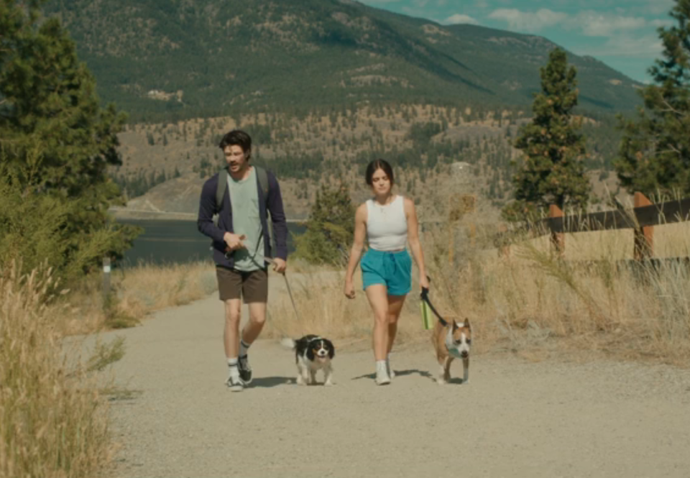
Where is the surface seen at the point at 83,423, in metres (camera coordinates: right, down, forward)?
(-1.31, 0.92, 5.34)

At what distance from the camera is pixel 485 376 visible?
9.14 m

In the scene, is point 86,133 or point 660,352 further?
point 86,133

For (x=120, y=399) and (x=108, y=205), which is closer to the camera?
(x=120, y=399)

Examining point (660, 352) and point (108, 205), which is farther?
point (108, 205)

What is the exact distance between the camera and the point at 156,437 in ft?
21.5

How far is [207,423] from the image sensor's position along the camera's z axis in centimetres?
703

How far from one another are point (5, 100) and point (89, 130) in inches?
157

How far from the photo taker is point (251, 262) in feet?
27.5

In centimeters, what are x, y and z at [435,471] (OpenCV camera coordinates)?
(47, 121, 554)

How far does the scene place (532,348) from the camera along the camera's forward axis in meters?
10.3

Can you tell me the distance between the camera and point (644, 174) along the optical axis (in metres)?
28.2

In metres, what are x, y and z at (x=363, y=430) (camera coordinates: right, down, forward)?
(0.11, 1.20, 6.66)

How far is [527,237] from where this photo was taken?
12336 mm

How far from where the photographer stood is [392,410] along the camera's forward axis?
747 cm

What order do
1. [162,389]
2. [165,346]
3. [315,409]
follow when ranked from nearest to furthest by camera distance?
[315,409] → [162,389] → [165,346]

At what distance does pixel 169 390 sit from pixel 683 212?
17.1 ft

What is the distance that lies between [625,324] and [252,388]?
386cm

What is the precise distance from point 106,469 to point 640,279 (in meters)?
6.98

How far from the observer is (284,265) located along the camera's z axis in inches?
334

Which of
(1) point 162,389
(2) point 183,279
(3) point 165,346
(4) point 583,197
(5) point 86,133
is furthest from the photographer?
(4) point 583,197

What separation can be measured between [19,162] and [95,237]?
25.6 feet

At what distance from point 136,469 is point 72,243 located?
13934 millimetres
